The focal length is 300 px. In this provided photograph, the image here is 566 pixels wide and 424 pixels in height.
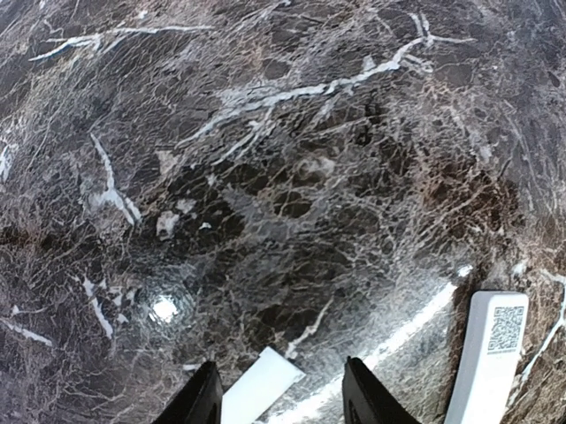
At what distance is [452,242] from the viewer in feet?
0.52

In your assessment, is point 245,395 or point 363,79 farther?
point 363,79

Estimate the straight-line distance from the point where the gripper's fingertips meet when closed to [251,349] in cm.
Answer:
6.6

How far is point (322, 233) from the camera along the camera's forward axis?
16.0 cm

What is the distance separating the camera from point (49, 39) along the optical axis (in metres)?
0.18

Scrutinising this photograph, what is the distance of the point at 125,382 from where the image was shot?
15.1 cm

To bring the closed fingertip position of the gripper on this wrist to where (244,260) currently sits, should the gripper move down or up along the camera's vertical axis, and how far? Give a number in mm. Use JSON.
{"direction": "up", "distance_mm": 29}

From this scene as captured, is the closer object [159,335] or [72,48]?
[159,335]

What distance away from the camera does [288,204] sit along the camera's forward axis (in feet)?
0.53

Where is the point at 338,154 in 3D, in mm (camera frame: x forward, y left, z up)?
(164, -35, 33)

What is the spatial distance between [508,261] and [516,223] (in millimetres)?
26

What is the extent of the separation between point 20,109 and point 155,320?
0.20 meters

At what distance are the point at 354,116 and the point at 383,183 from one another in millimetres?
43

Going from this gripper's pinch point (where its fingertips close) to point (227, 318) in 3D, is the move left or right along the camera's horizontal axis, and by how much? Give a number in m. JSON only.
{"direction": "left", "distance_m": 0.028}

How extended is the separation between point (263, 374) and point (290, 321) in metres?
0.03

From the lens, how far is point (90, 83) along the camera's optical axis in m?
0.17

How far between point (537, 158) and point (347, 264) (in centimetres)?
16.8

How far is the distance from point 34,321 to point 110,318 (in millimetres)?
70

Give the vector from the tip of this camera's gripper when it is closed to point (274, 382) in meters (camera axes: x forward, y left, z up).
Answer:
(0.057, 0.003, -0.040)

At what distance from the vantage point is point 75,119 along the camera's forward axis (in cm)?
17.1

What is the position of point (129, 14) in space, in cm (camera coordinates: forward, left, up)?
(18.0, 11.2, 15.2)

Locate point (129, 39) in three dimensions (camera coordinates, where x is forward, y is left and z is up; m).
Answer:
(0.177, 0.105, 0.125)

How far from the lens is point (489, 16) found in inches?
6.96

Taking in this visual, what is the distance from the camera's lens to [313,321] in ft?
0.51
